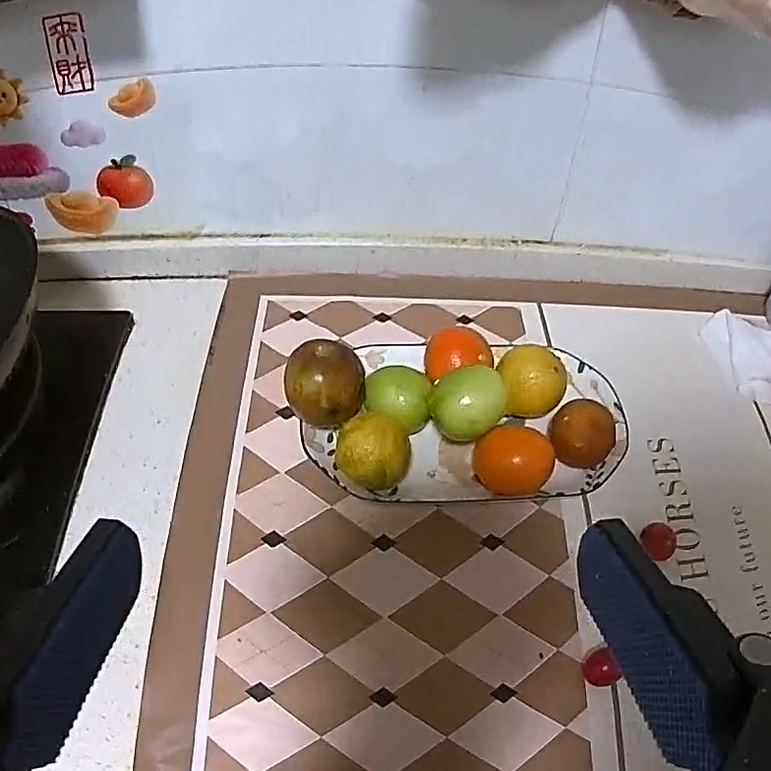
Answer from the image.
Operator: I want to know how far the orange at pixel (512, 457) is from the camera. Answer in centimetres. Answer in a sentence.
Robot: The orange at pixel (512, 457) sits 42.0 cm from the camera.
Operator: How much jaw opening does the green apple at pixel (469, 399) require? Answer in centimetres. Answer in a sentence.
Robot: The green apple at pixel (469, 399) is roughly 6.0 cm across.
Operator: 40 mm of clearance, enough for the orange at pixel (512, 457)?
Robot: nope
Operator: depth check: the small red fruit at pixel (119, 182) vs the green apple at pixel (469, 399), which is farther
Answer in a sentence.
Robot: For the small red fruit at pixel (119, 182) versus the green apple at pixel (469, 399), the deeper object is the small red fruit.
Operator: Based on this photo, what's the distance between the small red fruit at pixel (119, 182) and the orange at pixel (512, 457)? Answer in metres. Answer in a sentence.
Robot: From the small red fruit at pixel (119, 182) to the orange at pixel (512, 457) it is 0.453 m.
